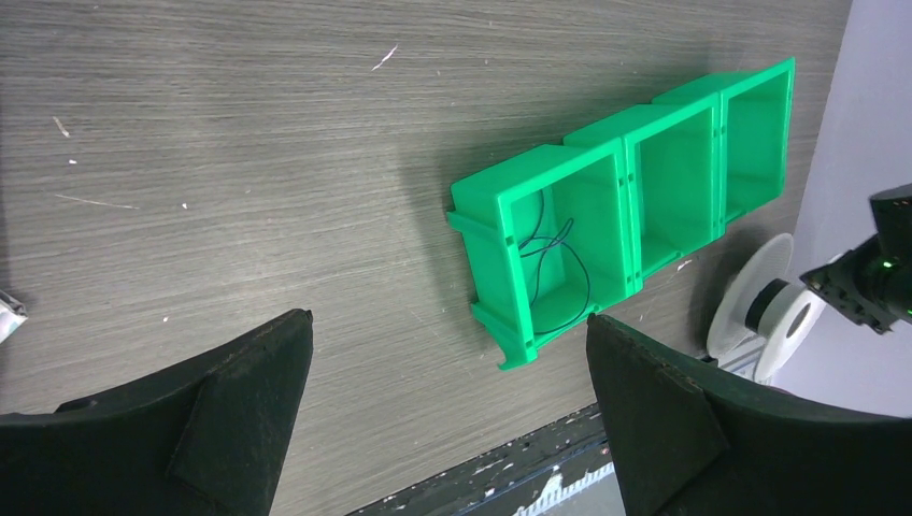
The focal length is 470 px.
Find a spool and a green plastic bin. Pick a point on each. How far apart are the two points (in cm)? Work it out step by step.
Spool: pixel (770, 309), depth ≈ 59.3 cm
Green plastic bin: pixel (540, 182), depth ≈ 31.9 cm
Offset in the image plane ≈ 36.6 cm
Depth offset = 59.3 - 31.9 = 27.4 cm
Distance = √(offset in the image plane² + depth offset²) = √(36.6² + 27.4²) = 45.7 cm
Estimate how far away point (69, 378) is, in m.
0.270
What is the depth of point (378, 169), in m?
0.334
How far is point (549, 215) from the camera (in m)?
0.428
